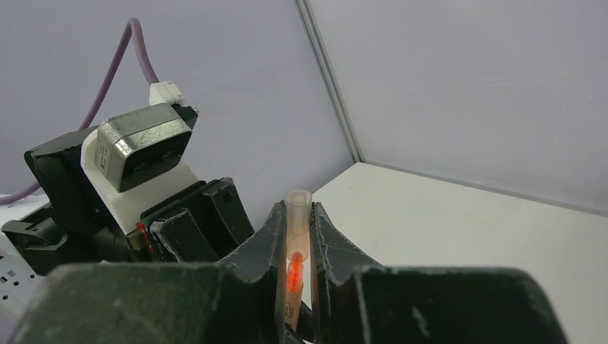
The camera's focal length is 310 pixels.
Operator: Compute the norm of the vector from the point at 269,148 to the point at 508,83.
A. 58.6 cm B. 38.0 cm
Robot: A
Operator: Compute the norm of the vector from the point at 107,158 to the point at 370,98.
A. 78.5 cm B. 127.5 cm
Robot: A
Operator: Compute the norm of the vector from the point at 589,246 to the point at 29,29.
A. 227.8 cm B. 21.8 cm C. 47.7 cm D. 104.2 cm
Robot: D
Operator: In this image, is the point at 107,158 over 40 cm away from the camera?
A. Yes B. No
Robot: B
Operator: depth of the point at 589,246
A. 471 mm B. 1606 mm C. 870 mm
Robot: A
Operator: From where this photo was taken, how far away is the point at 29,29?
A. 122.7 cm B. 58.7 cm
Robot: B
